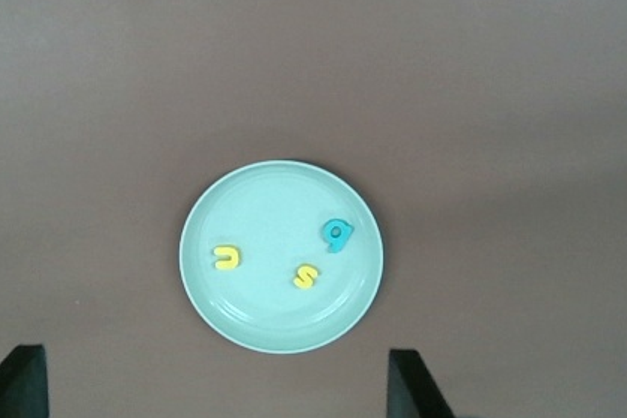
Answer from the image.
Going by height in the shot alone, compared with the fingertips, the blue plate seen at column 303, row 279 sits higher.
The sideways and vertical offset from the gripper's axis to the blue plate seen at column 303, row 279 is 5.7 cm right and 11.7 cm down.
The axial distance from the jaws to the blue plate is 40.7 cm.
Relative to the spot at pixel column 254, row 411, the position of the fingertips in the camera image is higher.
